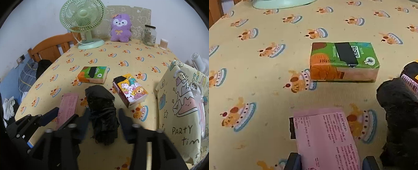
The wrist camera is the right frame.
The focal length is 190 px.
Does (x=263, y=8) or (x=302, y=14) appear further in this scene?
(x=263, y=8)

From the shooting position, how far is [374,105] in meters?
0.180

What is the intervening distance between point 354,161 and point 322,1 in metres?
0.409

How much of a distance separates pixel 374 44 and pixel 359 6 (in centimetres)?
18.6

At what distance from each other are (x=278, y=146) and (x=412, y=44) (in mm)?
251

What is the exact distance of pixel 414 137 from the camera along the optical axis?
0.098m

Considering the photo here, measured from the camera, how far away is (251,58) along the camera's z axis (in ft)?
0.838

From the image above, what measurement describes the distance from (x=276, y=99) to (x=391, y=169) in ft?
0.420

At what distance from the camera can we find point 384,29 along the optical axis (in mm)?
309

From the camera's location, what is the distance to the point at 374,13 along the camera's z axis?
37.0 cm

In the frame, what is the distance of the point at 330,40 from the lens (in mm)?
279

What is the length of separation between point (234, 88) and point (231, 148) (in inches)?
3.21

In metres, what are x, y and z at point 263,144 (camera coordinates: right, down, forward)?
(-0.044, 0.049, 0.154)

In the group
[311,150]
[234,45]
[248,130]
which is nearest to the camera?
[311,150]

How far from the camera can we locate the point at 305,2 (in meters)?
0.423

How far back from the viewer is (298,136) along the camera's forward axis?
0.129 meters

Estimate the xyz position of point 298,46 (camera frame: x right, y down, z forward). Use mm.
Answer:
(-21, -55, 271)

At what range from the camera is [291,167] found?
0.099m

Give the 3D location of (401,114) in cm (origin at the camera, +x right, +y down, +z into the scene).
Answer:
(6.0, 1.9, 11.9)

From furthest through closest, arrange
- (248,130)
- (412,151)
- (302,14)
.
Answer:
(302,14)
(248,130)
(412,151)

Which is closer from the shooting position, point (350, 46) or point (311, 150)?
point (311, 150)

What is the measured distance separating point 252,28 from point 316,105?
23.1cm

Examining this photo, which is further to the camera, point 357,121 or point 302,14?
point 302,14
